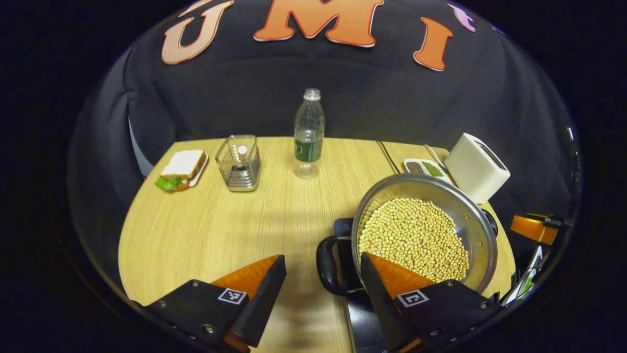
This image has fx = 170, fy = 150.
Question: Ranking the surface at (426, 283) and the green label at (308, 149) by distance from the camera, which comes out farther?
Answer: The green label at (308, 149).

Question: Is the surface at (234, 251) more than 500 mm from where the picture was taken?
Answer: No.

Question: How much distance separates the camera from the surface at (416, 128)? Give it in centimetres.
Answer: 55.3 cm.

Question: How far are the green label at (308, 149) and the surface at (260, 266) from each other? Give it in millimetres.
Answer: 275 mm.

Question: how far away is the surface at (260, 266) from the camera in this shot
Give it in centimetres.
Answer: 11.2 cm.

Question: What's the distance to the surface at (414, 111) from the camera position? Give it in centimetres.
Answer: 49.4 cm.

